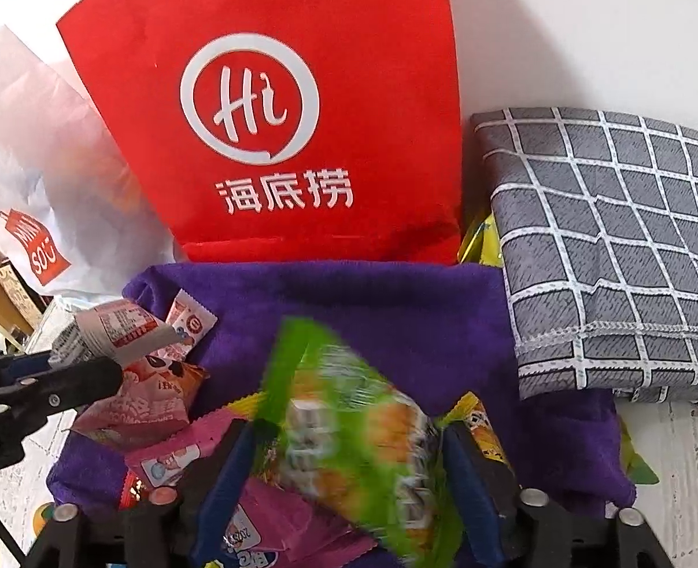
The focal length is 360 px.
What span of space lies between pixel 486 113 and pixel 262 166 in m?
0.189

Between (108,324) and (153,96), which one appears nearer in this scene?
(108,324)

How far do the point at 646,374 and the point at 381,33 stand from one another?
0.210 m

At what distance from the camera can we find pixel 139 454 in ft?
0.426

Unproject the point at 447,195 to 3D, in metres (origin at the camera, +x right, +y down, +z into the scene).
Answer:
(0.058, -0.054, 0.204)

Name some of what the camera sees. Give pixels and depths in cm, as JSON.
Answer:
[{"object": "blurred green packet", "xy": [359, 449], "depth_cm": 9.3}, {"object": "pink packets", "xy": [278, 532], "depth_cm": 11.2}, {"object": "red bag", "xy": [278, 114], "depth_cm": 17.9}]

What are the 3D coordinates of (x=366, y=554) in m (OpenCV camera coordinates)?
(0.009, 0.131, 0.138)

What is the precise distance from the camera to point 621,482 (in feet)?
0.354

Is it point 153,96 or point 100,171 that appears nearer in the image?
point 153,96

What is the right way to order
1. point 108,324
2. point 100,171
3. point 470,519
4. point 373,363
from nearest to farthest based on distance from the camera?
point 470,519, point 108,324, point 373,363, point 100,171

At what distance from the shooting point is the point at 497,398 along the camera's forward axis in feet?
0.594

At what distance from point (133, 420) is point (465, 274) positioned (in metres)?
0.214

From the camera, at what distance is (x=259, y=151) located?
0.199 metres

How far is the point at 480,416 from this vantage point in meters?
0.167

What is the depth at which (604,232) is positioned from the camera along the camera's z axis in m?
0.186

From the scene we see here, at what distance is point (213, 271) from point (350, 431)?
211mm

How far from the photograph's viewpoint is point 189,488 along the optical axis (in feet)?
0.225

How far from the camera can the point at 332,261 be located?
9.64 inches
